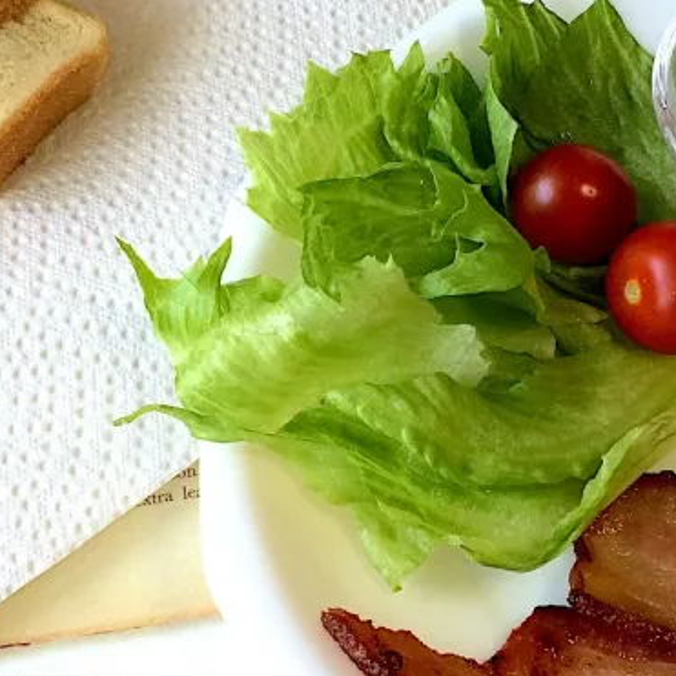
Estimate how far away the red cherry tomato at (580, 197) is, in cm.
30.4
